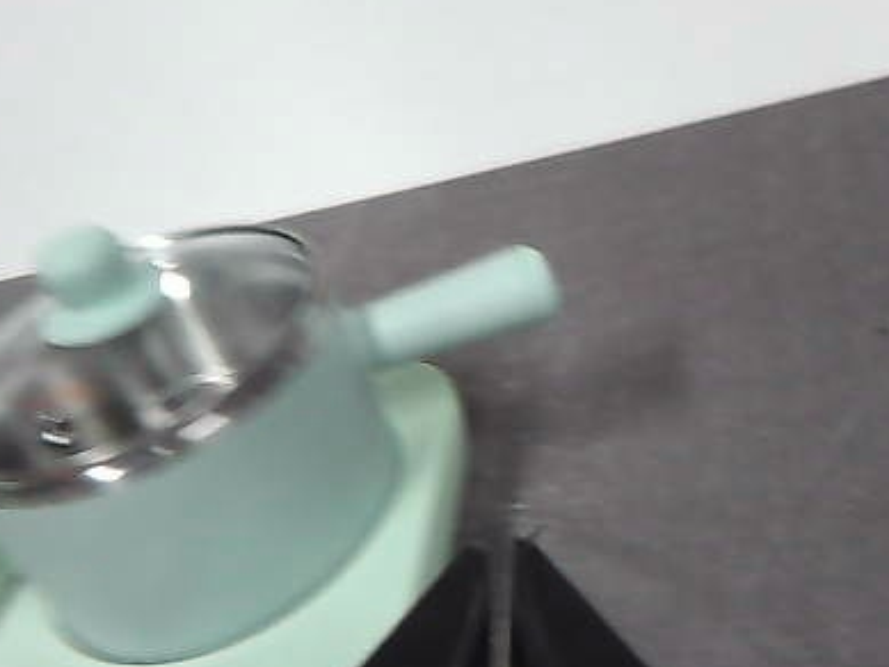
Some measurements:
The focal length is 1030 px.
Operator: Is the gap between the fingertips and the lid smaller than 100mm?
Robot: no
